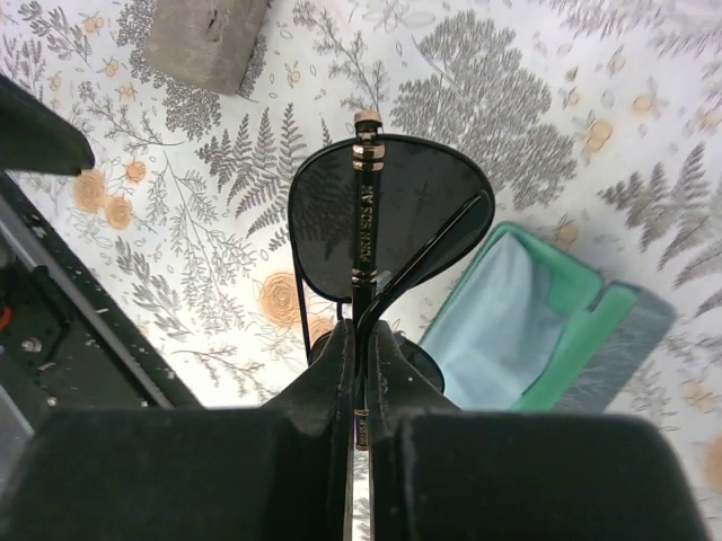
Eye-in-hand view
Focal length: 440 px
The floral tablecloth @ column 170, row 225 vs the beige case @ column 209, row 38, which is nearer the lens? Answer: beige case
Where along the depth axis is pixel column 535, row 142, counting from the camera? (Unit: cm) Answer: 25.9
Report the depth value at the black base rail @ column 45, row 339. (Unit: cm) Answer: 40.1
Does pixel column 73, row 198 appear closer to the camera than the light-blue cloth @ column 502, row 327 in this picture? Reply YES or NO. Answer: NO
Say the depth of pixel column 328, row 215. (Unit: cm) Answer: 11.7
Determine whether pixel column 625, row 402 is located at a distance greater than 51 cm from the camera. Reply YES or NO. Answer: NO
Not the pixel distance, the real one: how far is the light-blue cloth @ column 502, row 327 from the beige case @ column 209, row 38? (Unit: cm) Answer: 26.8
